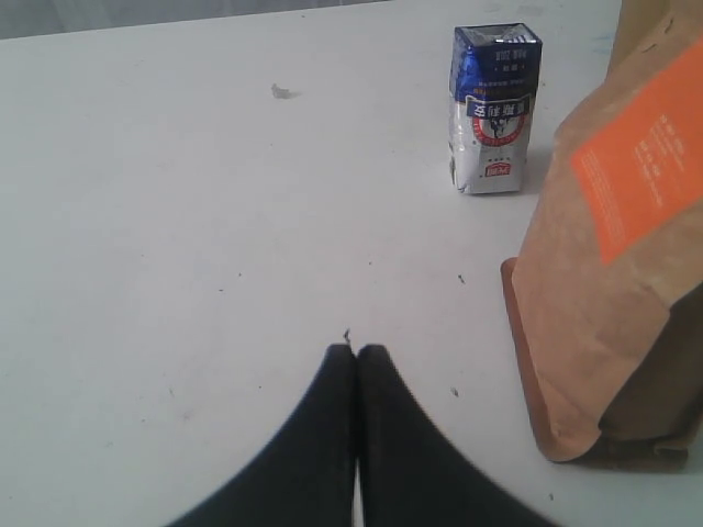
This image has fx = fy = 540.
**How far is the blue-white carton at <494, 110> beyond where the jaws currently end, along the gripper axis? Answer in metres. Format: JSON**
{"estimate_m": 0.225}

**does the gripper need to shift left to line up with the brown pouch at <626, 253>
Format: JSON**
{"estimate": false}

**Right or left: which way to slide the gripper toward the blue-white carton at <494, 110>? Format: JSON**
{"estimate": "right"}

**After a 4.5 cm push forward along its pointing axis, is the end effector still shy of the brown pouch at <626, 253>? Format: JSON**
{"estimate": true}

